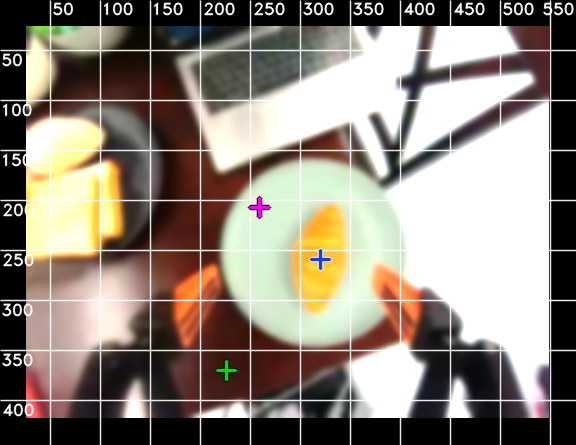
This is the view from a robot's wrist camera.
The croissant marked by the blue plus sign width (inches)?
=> 2.6 inches.
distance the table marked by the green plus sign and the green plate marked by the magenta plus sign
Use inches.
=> 9.1 inches.
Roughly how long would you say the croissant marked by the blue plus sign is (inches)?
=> 5.1 inches.
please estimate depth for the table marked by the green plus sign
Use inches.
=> 10.4 inches.
